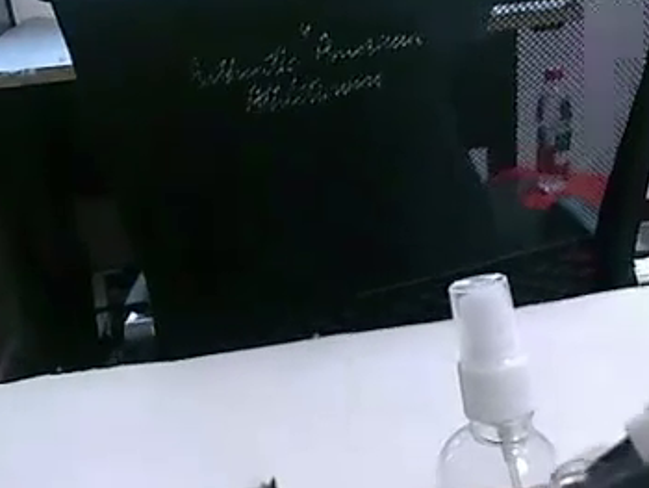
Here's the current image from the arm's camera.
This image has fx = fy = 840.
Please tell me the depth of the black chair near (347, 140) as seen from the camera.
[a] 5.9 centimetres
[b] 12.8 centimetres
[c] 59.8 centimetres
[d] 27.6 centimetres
c
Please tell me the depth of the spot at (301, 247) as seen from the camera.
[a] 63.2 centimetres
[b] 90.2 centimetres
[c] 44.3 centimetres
a
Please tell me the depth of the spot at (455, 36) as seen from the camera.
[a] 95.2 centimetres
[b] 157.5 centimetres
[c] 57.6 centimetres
c
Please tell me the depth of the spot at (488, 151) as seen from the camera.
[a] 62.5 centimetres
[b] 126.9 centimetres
a
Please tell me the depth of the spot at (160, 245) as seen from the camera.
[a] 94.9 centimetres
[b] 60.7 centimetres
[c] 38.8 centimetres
b
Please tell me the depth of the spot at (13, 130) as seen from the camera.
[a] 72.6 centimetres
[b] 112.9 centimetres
b
